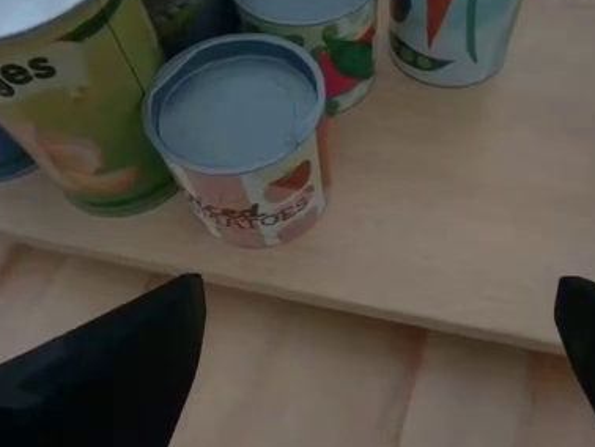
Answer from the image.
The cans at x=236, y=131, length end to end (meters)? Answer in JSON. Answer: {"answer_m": 0.084}
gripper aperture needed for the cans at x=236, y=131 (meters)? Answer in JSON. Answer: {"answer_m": 0.057}
